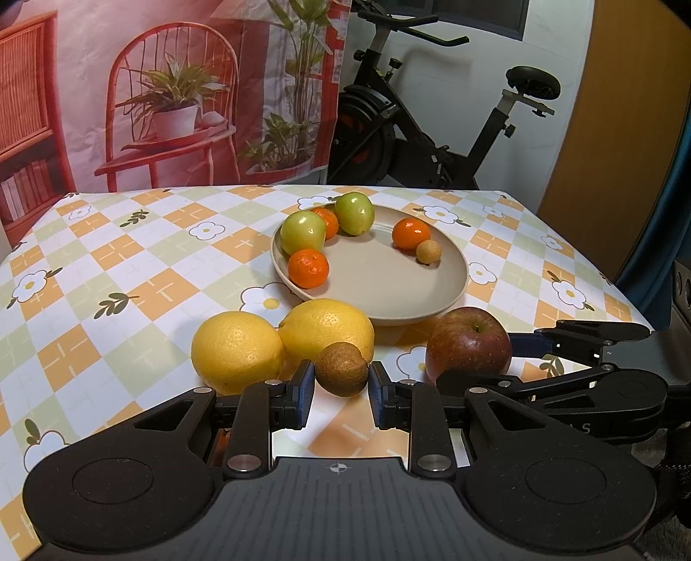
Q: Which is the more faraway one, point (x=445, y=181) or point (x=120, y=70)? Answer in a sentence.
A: Ranking point (x=445, y=181) and point (x=120, y=70) by depth, the farther comes out as point (x=445, y=181).
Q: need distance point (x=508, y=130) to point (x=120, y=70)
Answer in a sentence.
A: From point (x=508, y=130) to point (x=120, y=70) it is 120.7 cm.
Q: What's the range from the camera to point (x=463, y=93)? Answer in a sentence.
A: The depth of point (x=463, y=93) is 116.1 cm.
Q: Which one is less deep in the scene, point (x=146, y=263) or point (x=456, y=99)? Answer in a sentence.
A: Checking point (x=146, y=263) against point (x=456, y=99), the one with less depth is point (x=146, y=263).
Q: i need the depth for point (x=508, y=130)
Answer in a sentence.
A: The z-distance from the camera to point (x=508, y=130) is 94.0 cm.
